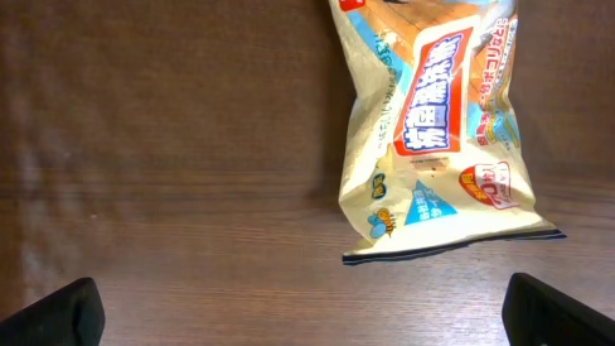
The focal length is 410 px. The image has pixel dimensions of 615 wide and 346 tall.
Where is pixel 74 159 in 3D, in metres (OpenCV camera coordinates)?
(-0.156, -0.009, 0.273)

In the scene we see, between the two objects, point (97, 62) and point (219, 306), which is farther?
point (219, 306)

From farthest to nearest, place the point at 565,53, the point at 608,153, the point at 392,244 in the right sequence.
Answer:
1. the point at 608,153
2. the point at 565,53
3. the point at 392,244

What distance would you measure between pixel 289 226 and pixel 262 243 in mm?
23

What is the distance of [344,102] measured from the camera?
0.275 meters

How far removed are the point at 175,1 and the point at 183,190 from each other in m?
0.123

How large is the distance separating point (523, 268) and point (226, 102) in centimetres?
25.6

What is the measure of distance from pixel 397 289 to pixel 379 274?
0.063 feet

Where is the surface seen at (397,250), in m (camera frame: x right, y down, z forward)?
(0.056, 0.048, 0.257)

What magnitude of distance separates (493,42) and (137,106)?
0.740ft

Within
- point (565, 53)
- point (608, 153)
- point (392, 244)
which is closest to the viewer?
point (392, 244)

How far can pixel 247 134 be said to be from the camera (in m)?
0.276

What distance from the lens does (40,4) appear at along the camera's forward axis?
24.7cm

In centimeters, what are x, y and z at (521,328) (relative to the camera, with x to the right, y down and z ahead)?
(4.6, 3.4, 8.9)

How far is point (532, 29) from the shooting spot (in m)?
0.270

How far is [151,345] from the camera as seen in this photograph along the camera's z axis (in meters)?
0.313

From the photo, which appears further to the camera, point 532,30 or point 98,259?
point 98,259

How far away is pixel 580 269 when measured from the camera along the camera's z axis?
1.053ft

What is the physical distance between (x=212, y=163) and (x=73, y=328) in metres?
0.199

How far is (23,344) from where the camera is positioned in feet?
0.231

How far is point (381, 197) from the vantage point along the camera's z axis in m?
0.258

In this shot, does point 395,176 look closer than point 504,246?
Yes

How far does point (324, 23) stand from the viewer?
0.261 meters
